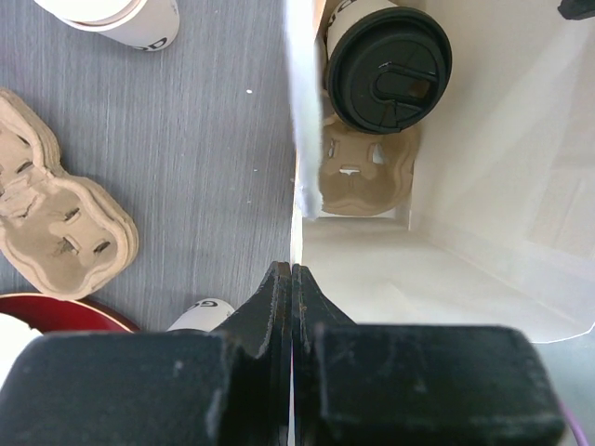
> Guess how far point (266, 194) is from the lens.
Close to 0.395 m.
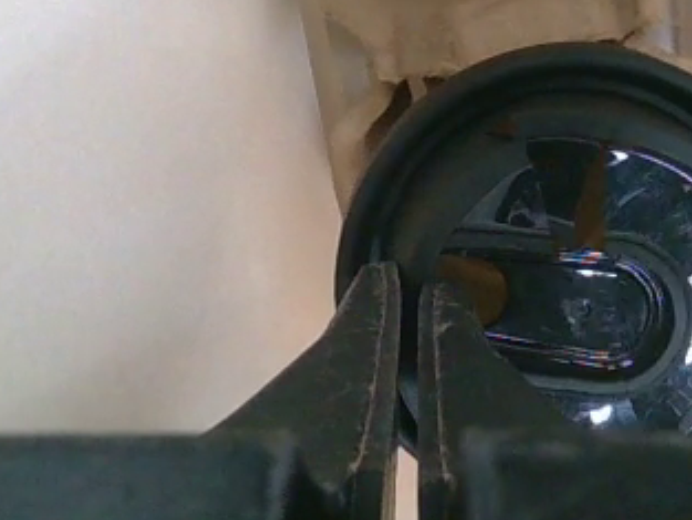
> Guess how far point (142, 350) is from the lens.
Close to 0.299 m.
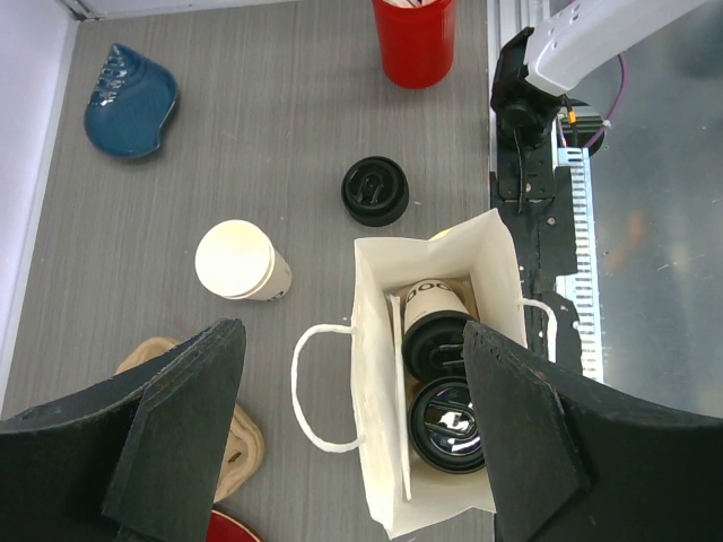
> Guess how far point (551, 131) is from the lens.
Close to 0.586 m.
